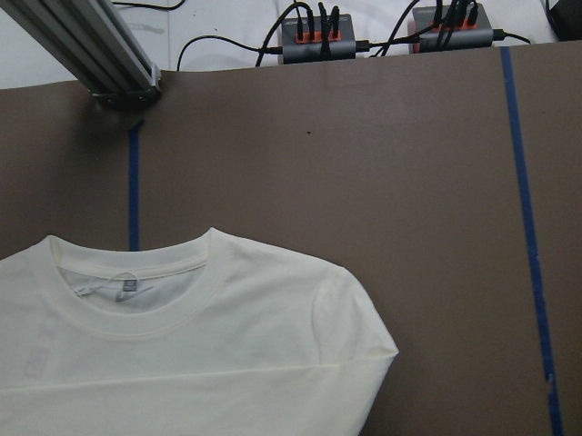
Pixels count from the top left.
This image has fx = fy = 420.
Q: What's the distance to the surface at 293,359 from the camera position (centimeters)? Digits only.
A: 40.5
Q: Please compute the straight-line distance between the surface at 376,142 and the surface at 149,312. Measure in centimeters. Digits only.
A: 28.7
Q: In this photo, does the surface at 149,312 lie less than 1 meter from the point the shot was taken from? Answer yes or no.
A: yes
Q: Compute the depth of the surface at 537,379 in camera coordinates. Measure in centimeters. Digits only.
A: 39.9
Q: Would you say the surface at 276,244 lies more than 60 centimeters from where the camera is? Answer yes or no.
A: no
